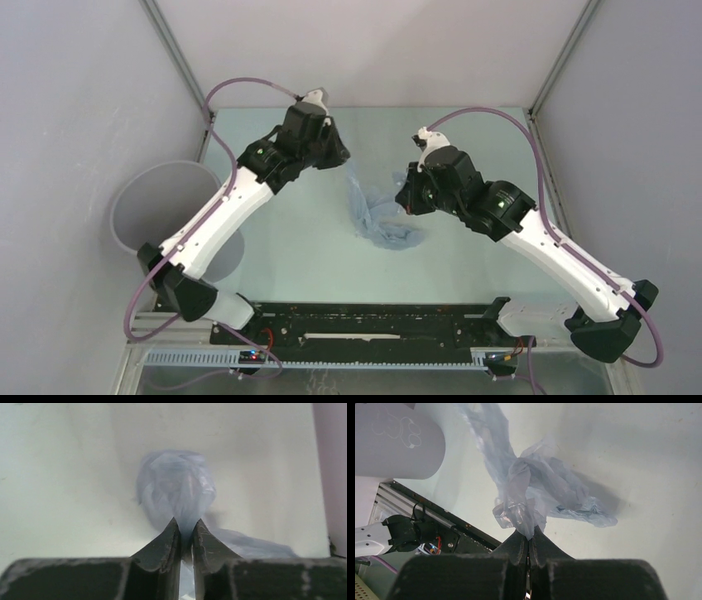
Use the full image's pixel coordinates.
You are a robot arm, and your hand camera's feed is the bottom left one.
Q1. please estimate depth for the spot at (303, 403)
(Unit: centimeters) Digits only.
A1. 59.9

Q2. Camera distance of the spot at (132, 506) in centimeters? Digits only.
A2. 41.8

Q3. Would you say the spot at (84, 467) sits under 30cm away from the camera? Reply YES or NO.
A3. NO.

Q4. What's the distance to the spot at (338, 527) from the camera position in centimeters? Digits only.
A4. 66.5

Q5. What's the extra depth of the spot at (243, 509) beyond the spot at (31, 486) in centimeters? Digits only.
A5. 15.6

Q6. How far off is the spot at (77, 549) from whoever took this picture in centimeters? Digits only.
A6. 38.5

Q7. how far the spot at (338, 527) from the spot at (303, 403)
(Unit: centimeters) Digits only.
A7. 41.3

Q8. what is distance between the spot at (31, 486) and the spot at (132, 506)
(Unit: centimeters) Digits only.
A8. 16.5

